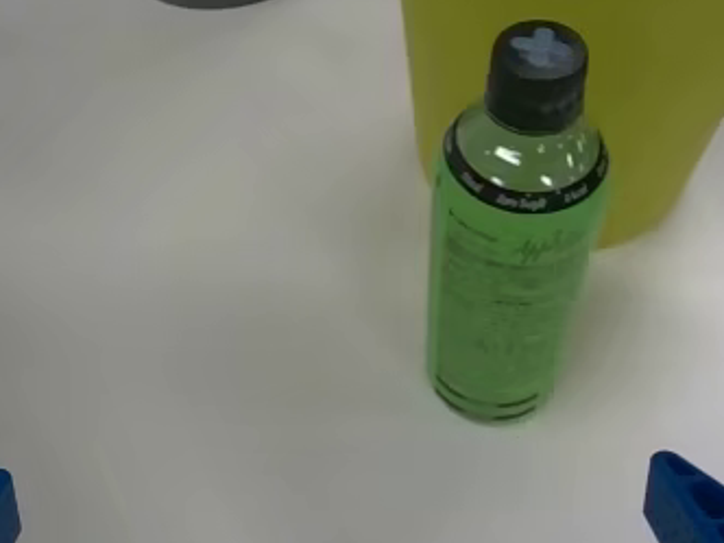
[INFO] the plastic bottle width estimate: 58 mm.
